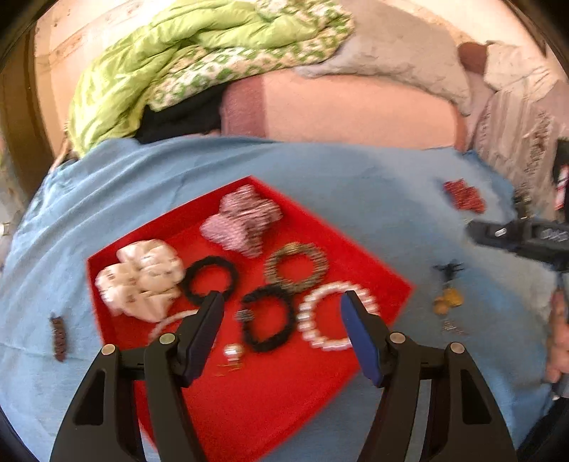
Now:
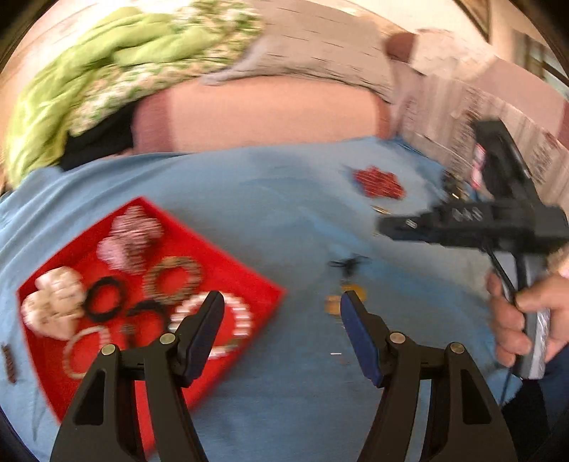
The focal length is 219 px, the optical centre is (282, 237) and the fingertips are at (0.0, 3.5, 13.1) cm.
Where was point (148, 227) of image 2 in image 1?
[266, 209]
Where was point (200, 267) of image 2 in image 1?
[326, 255]
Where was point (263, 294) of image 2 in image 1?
[391, 289]
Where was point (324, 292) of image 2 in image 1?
[431, 294]
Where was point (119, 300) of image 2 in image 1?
[230, 283]
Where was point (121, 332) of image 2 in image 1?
[234, 318]
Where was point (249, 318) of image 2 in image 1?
[379, 311]
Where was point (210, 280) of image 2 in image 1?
[337, 270]
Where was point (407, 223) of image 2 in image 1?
[496, 234]
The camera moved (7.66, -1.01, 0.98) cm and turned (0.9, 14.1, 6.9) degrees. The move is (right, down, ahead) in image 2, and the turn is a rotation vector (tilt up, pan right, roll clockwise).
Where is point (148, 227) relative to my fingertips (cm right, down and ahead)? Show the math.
Match in image 1: (266, 209)
Lens distortion: too large to triangulate
Depth by eye ≈ 21.5 cm
Right of the camera ≈ -15.2 cm
Down from the camera ≈ -1.1 cm
Offset = (right, down, depth) - fingertips = (-15.2, -1.1, 21.5) - (0.0, 3.5, 13.1) = (-15.2, -4.6, 8.4) cm
Would closing now pinch that exact spot? no
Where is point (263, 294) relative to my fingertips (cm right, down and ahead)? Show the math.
Match in image 1: (391, 289)
Lens distortion: too large to triangulate
Depth by eye ≈ 19.9 cm
Right of the camera = (x - centre x) · depth / focal length = (263 - 282) · 19.9 / 219 = -1.7 cm
Down from the camera = (y - centre y) · depth / focal length = (294 - 237) · 19.9 / 219 = 5.2 cm
Offset = (right, down, depth) - fingertips = (-1.7, 5.2, 19.9) - (0.0, 3.5, 13.1) = (-1.7, 1.7, 6.8) cm
Would closing now pinch that exact spot? no
